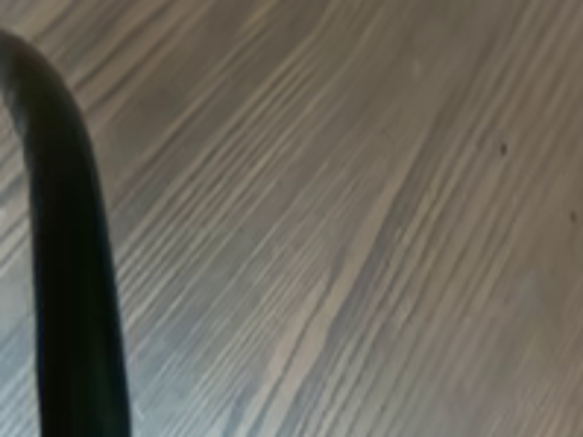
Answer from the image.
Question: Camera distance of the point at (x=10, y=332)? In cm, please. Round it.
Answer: 32 cm

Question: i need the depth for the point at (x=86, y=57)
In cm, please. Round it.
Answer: 34 cm

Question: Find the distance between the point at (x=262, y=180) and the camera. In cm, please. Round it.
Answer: 39 cm

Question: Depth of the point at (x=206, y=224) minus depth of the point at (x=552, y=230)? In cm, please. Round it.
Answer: -12 cm

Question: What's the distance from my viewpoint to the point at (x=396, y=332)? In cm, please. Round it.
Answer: 43 cm

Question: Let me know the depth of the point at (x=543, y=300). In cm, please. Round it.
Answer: 48 cm

